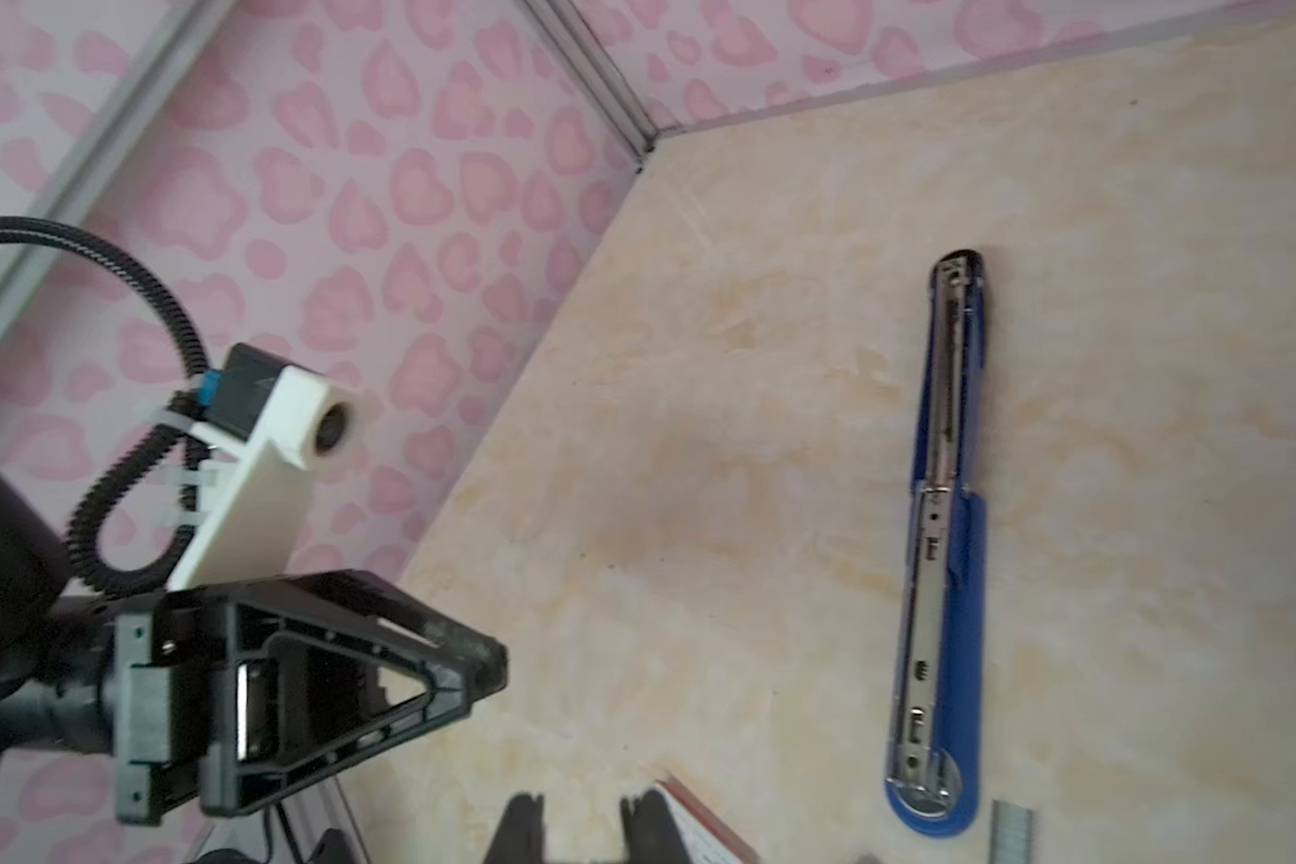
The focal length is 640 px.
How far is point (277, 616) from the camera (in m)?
0.206
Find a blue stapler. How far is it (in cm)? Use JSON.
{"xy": [932, 744], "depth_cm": 27.2}
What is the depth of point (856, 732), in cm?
31.6
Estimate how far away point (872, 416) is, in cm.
39.1
